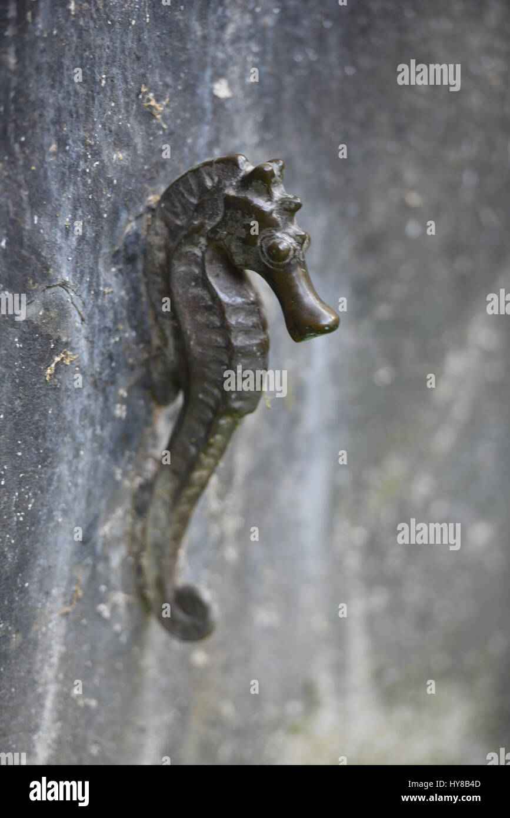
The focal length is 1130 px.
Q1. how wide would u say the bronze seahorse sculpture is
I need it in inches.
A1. 2.2 in

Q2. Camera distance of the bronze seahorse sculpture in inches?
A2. 14.6 in

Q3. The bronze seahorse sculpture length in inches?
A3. 6.1 in

